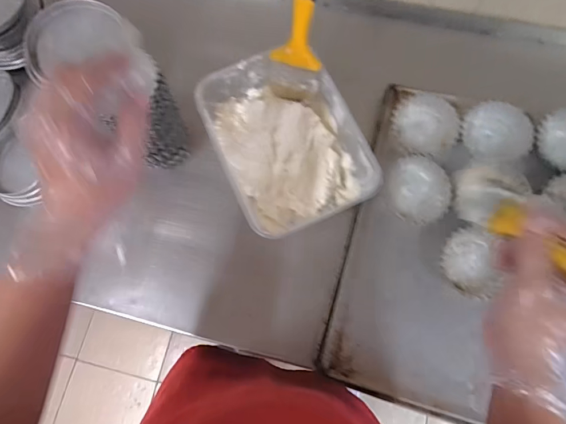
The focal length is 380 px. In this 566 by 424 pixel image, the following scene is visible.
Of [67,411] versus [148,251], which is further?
[67,411]

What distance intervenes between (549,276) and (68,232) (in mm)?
393

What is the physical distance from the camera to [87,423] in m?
1.310

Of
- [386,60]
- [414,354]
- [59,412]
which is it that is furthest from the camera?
[59,412]

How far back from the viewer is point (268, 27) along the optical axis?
0.768m

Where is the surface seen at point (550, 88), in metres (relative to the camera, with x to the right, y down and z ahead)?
(0.503, -0.232, 0.718)

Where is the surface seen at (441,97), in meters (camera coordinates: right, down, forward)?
(0.253, -0.183, 0.610)

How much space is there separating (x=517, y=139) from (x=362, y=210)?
0.253 m

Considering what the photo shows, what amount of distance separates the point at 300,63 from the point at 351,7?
0.247 meters

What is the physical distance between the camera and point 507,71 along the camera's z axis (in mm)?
719

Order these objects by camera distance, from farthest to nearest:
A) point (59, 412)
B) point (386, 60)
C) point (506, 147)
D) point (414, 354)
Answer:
1. point (59, 412)
2. point (386, 60)
3. point (506, 147)
4. point (414, 354)

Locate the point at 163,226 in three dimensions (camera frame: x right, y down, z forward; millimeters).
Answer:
(-183, 21, 585)

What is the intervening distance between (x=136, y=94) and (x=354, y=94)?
0.581 meters

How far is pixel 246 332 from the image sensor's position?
55.1cm

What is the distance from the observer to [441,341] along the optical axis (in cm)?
50.9

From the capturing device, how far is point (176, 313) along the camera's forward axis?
57.2cm

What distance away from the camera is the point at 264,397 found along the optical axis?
443 mm

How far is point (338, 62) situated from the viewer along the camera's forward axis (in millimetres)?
775

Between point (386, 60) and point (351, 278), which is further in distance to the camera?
point (386, 60)

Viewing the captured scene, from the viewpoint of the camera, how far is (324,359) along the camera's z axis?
20.07 inches

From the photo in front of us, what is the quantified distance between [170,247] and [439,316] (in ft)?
1.314

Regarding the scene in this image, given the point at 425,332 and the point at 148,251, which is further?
the point at 148,251

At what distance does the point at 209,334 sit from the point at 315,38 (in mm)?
588
